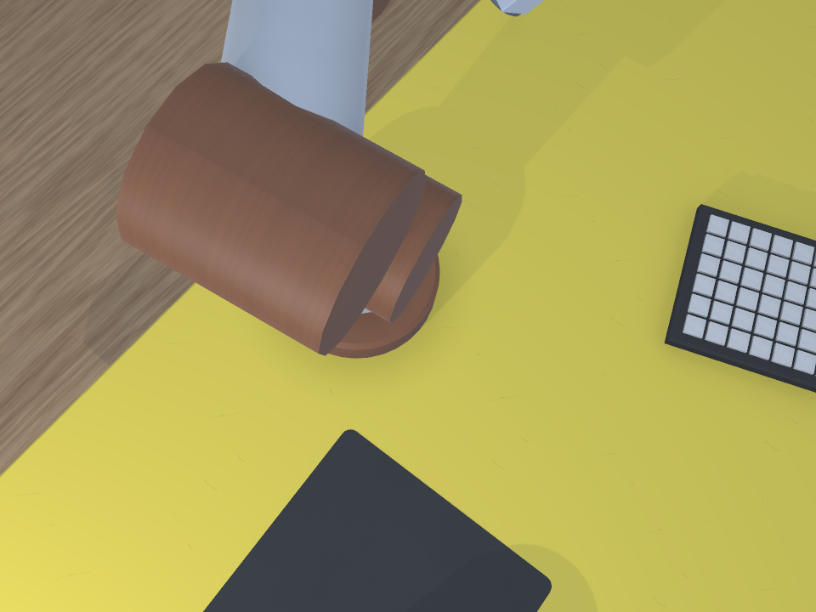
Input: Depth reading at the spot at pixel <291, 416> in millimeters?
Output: The camera depth at the spot at pixel <291, 416> is 731 millimeters.
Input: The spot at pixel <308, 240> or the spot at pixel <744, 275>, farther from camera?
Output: Depth comparison of the spot at pixel <308, 240> and the spot at pixel <744, 275>: the farther is the spot at pixel <744, 275>.
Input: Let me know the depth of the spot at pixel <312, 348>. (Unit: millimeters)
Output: The spot at pixel <312, 348> has a depth from the camera of 427 millimeters.
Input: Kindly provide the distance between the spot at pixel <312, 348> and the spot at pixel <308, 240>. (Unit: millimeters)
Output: The distance of the spot at pixel <312, 348> from the spot at pixel <308, 240> is about 57 millimeters.
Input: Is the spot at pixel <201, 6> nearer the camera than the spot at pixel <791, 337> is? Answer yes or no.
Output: No
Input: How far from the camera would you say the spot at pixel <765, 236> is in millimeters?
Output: The estimated depth of the spot at pixel <765, 236> from the camera is 786 millimeters.
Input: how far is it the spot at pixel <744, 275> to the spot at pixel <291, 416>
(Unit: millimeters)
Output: Straight-line distance, the spot at pixel <744, 275> to the spot at pixel <291, 416>: 396 millimeters.
